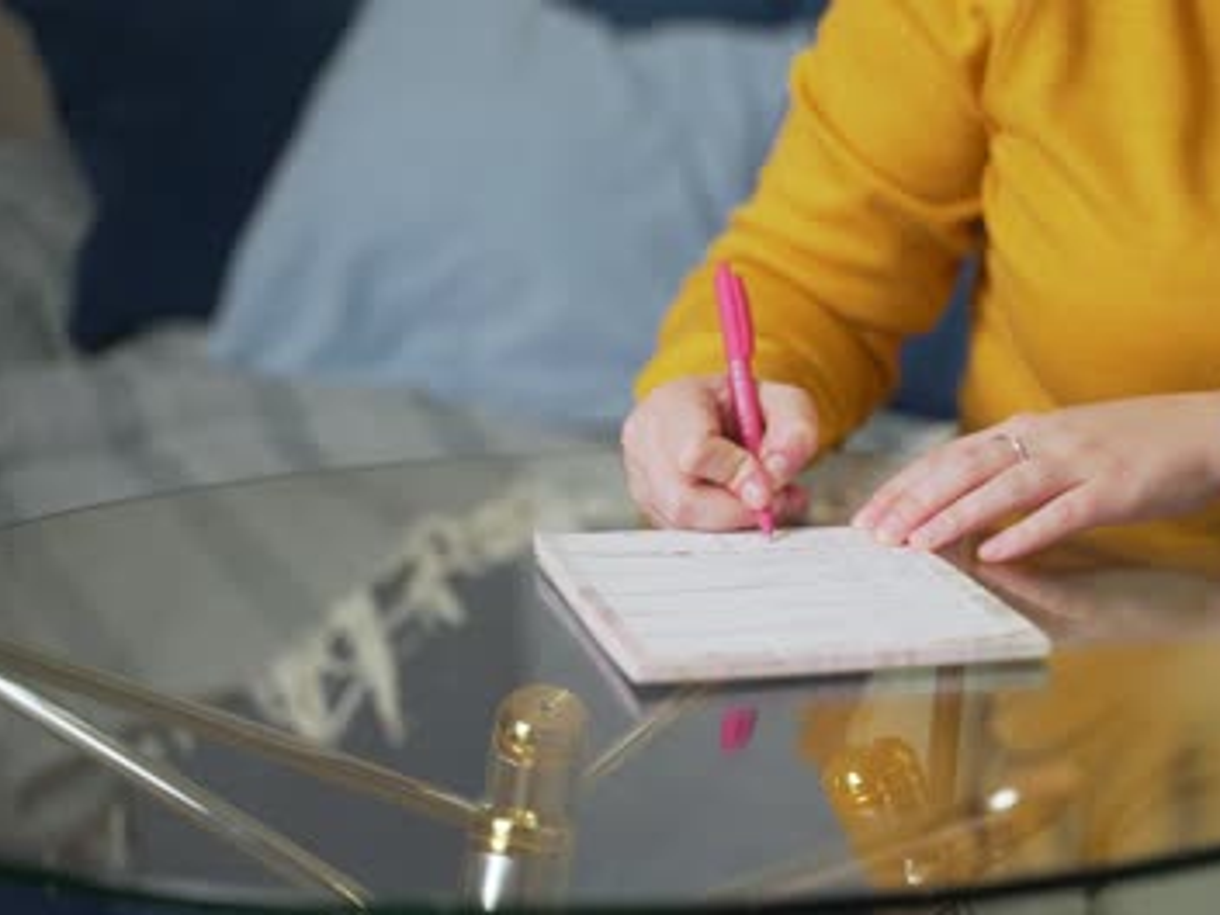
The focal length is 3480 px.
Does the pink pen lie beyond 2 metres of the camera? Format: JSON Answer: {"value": false}
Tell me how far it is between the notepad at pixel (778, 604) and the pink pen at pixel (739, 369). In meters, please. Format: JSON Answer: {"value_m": 0.18}
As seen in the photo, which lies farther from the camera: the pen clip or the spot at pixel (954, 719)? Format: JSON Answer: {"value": "pen clip"}
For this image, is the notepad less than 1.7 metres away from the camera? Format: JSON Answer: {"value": true}
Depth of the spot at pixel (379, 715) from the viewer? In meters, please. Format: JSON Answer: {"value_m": 1.27}
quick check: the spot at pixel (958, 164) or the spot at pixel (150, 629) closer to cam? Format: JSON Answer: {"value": "spot at pixel (150, 629)"}
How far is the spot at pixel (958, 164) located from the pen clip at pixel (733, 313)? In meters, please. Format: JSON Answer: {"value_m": 0.20}
